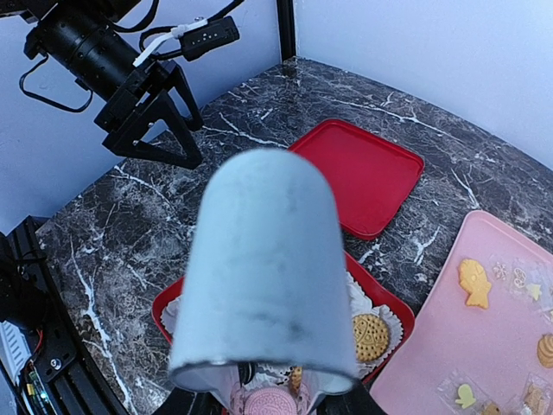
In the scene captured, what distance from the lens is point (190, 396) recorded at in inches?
2.46

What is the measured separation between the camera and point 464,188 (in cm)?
37.8

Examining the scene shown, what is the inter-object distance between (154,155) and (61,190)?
0.365 meters

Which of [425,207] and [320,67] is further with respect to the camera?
[320,67]

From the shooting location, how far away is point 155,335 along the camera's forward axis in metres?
0.291

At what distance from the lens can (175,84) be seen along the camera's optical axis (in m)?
0.298

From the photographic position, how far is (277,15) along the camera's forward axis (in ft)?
2.082

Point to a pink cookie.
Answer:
(271, 404)

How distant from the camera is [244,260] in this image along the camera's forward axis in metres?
0.064

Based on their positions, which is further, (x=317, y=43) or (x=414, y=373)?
(x=317, y=43)

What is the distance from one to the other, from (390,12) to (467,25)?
0.160m

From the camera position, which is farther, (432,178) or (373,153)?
(373,153)

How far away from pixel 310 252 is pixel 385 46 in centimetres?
63.2

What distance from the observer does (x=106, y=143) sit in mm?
215

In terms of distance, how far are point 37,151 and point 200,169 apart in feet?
0.974

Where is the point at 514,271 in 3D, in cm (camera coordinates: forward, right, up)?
(28.2, 31.4, -8.1)

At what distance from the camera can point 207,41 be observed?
22.7 centimetres

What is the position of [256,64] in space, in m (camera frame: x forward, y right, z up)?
(0.672, -0.030, 0.354)
